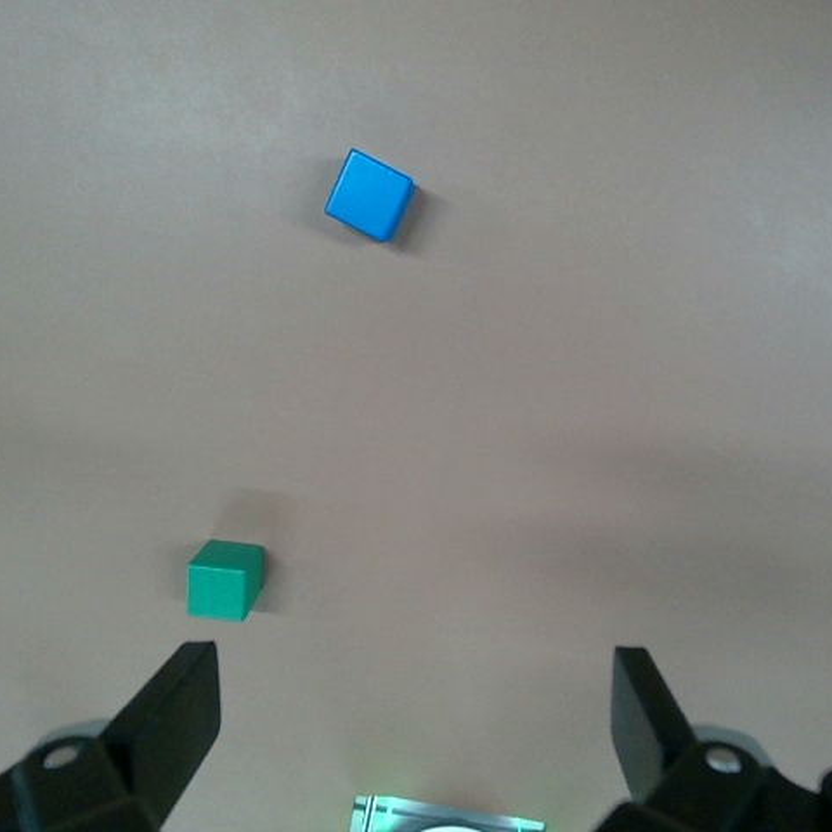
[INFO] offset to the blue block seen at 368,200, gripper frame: 0.057 meters left / 0.179 meters up / 0.342 meters forward
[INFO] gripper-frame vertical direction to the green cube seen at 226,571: down
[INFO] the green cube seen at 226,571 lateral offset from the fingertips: 0.186 meters left
